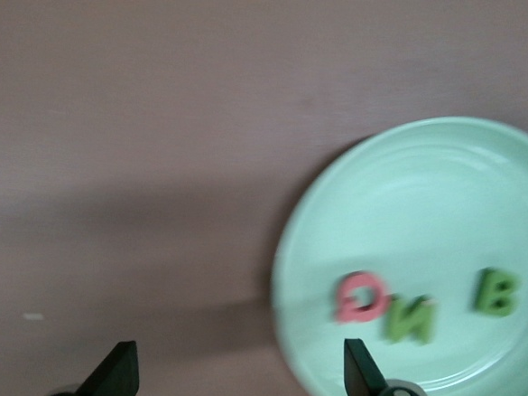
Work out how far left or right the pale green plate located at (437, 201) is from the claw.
12.1 cm to the right.
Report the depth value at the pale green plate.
Its depth is about 22.0 cm.
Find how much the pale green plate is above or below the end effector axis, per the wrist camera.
I'd say 6.4 cm up.
